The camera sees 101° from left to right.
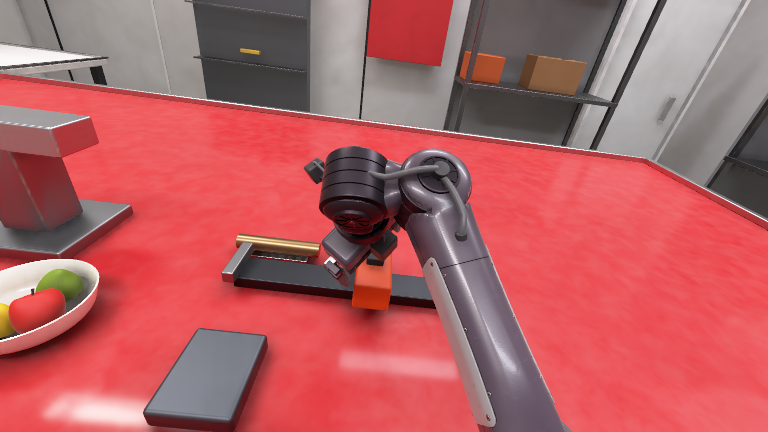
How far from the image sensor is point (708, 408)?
0.475 metres

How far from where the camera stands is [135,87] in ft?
11.748

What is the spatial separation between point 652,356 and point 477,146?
110.9 centimetres

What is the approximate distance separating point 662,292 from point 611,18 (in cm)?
256.4

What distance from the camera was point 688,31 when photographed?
8.668 feet

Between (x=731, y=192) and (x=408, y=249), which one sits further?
(x=731, y=192)

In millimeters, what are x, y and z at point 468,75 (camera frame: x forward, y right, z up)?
(2202, 579, 962)

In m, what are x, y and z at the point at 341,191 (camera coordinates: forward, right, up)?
(0.287, -0.038, 0.022)

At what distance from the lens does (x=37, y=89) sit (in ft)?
4.667

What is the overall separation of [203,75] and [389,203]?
3.758m

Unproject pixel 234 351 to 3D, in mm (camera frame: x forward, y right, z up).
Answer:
(428, -199, -181)

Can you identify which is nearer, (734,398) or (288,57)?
(734,398)

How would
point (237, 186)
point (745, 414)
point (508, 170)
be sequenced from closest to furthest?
1. point (745, 414)
2. point (237, 186)
3. point (508, 170)

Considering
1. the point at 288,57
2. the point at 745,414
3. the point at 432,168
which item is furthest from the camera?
the point at 288,57

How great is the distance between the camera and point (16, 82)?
1475 millimetres

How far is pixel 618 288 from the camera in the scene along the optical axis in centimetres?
69.9

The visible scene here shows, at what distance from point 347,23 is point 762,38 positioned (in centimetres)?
374.0

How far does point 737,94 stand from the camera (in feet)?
9.790

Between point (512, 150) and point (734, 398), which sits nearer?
point (734, 398)

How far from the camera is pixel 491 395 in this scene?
229 mm

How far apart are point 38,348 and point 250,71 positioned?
335.6cm

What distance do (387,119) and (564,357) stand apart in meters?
3.429

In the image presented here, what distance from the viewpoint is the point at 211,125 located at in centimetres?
129.4
